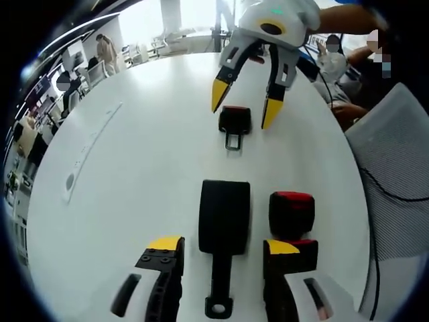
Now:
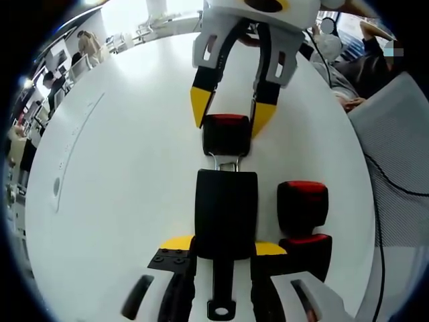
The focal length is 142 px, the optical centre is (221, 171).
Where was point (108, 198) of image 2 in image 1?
[122, 195]
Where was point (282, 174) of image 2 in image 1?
[277, 187]
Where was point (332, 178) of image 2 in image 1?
[325, 192]
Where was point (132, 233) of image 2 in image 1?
[141, 227]
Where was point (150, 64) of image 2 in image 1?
[167, 79]
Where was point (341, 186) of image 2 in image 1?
[333, 200]
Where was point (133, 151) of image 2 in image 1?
[149, 158]
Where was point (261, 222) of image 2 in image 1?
[255, 226]
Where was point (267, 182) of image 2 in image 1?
[263, 193]
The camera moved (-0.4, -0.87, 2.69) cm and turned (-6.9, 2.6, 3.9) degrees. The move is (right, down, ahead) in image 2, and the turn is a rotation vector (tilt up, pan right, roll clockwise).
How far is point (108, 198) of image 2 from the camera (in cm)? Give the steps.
Same point in image 1: (122, 195)
Lens distortion: too large to triangulate
Estimated depth ≈ 13.1 cm
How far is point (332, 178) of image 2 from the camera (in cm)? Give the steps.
Same point in image 1: (325, 192)
Lens distortion: too large to triangulate
Estimated depth ≈ 14.7 cm
